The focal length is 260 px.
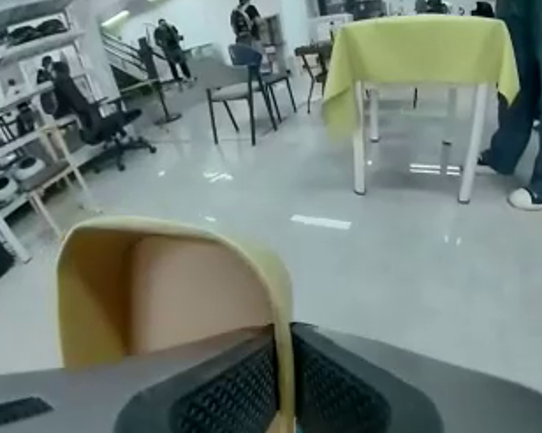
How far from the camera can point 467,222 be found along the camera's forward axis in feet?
3.16

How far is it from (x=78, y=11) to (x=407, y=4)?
231.88 inches

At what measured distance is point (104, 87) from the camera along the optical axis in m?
2.68

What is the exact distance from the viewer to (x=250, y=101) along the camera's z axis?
1965 millimetres

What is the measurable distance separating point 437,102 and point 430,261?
85.03 inches

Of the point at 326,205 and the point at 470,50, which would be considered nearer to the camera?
the point at 470,50

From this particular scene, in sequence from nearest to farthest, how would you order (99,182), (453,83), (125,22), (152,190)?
(453,83)
(152,190)
(99,182)
(125,22)

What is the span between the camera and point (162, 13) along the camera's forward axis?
472.4 cm

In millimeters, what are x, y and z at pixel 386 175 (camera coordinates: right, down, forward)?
(650, -227, 1389)

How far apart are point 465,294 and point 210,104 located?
89.37 inches

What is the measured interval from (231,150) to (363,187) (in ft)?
4.12

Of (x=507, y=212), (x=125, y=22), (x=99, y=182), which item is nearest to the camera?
(x=507, y=212)

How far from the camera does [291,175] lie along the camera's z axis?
5.298 feet

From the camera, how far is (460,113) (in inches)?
74.77

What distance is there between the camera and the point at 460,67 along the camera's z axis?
701 mm

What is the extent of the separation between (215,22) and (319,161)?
4.93 m

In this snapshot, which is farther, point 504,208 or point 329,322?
point 504,208

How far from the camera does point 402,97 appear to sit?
252.6cm

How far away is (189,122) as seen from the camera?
10.926ft

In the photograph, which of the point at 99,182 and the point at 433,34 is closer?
the point at 433,34

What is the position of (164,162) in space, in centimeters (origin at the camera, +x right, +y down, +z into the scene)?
(-95.9, -46.6, 226.1)

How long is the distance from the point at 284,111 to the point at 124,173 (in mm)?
1791

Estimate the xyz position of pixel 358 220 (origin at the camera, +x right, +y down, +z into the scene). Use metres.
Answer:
(0.391, 0.024, 1.148)
